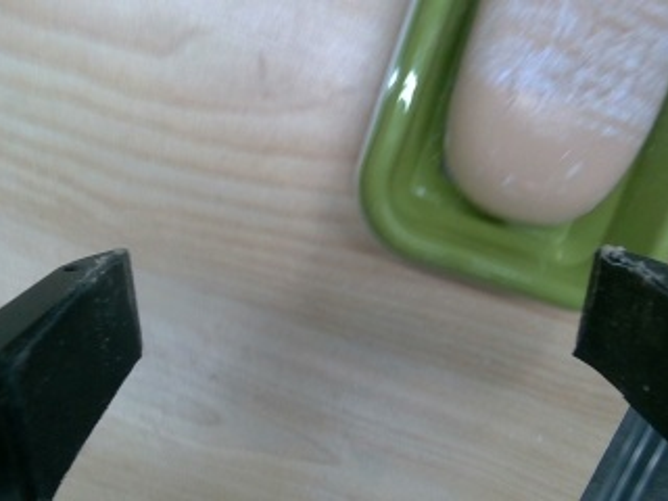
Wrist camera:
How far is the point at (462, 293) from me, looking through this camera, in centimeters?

Somewhere near 16.7 cm.

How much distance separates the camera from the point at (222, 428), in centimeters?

Around 17.6 cm.

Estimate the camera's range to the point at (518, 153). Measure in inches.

That's 4.9 in.

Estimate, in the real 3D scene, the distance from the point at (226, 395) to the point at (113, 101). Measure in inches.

4.4 in or so.

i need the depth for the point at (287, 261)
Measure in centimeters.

It's about 16.3 cm away.

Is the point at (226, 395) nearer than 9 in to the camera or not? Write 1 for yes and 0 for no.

1

